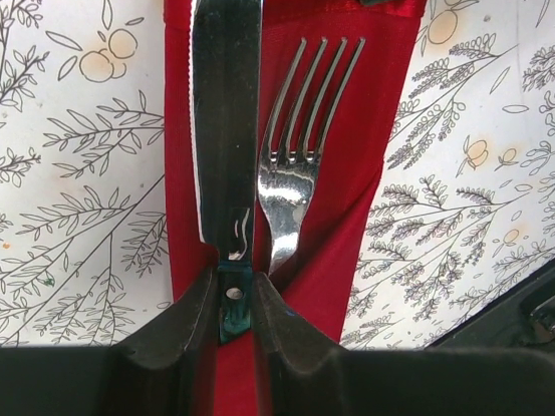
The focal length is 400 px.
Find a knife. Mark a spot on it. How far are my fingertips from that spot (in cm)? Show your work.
Where the fingertips would meet: at (234, 278), depth ≈ 14.9 cm
Knife: at (227, 12), depth ≈ 8.9 cm
Ahead = object depth − fingertip depth = 8.9 − 14.9 = -6.0 cm
Right of the fingertips ≈ -0.1 cm
Down from the fingertips ≈ -6.8 cm
Total distance = √(ahead² + right² + down²) = √((-6.0)² + (-0.1)² + (-6.8)²) = 9.1 cm
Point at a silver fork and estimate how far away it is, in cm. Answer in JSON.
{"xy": [287, 174], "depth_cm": 14.2}
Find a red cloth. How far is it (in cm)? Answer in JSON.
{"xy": [311, 12], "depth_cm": 11.4}
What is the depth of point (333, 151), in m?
0.141
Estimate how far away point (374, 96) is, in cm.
13.1
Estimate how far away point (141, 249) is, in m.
0.157
